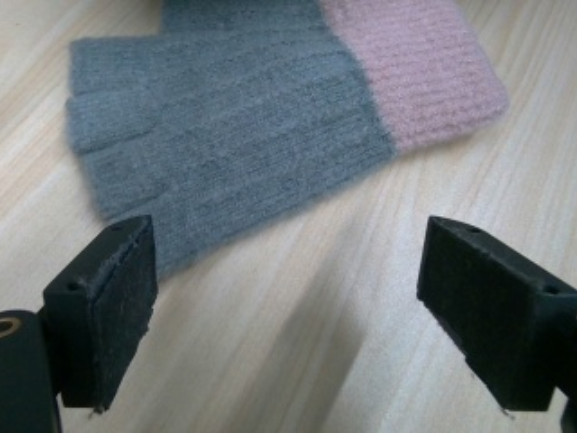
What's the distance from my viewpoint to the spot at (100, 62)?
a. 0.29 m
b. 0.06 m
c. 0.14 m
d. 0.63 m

c.

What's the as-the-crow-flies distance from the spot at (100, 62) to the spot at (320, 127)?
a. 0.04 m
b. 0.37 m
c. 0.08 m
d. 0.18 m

c.

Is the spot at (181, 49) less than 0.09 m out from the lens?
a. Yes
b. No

b.

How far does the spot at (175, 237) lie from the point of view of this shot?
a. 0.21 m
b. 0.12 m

b.

